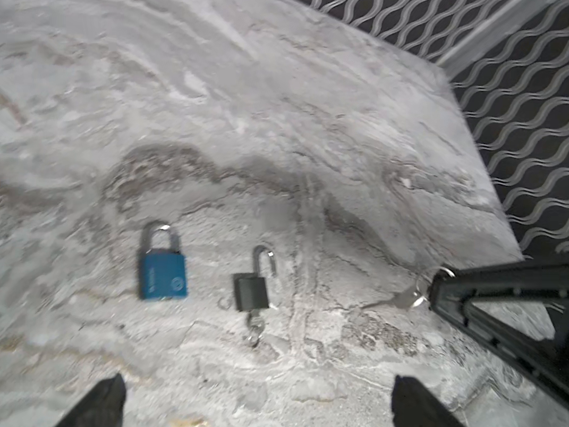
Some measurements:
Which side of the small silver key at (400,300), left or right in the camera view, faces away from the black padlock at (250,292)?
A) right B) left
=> A
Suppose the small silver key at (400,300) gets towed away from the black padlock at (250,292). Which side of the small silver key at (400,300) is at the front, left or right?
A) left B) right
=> B
